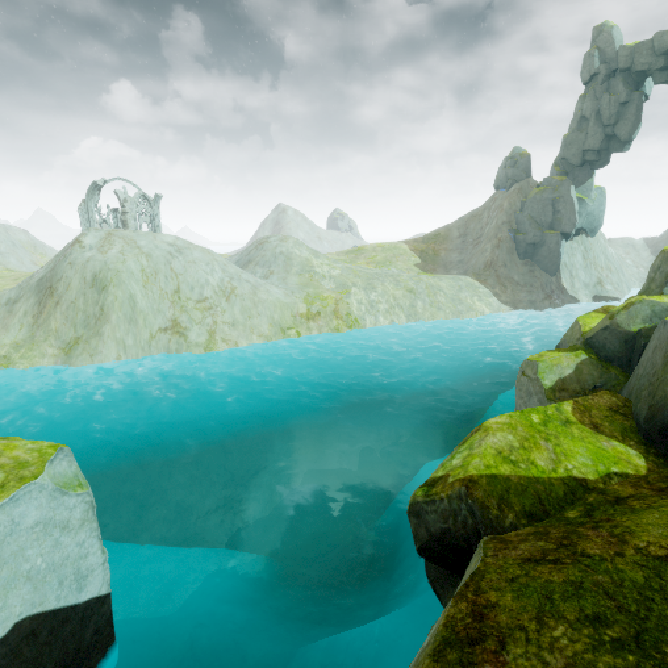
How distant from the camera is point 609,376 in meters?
12.5

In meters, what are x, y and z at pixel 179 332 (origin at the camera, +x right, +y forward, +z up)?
(-11.16, 31.81, 0.17)

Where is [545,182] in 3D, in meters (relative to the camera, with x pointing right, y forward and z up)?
(25.75, 48.93, 18.47)

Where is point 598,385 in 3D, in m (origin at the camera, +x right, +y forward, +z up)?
(8.31, 12.55, -1.62)

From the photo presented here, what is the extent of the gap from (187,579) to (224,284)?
79.6ft

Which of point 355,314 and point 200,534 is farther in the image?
point 355,314

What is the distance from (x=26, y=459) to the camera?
7.94 meters

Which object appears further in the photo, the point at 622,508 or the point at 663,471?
the point at 663,471

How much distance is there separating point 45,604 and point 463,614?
7.11 m

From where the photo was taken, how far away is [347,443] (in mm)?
28146

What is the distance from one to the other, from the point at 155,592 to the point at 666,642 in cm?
1392

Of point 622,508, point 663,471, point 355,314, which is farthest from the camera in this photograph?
point 355,314

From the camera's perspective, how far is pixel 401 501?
728 inches

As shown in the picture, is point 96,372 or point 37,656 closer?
point 37,656

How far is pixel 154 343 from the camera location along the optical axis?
31246 millimetres

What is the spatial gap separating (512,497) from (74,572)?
25.8ft

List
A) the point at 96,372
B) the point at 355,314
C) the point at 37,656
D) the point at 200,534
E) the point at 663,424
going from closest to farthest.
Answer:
the point at 37,656, the point at 663,424, the point at 200,534, the point at 96,372, the point at 355,314

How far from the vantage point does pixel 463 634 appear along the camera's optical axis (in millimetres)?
3871

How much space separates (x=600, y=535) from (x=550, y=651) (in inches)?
86.3

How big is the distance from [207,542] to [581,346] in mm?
20297

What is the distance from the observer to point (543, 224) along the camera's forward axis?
46.7m

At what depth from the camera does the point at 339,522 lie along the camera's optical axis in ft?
74.1

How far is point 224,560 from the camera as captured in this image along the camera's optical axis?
50.1 ft
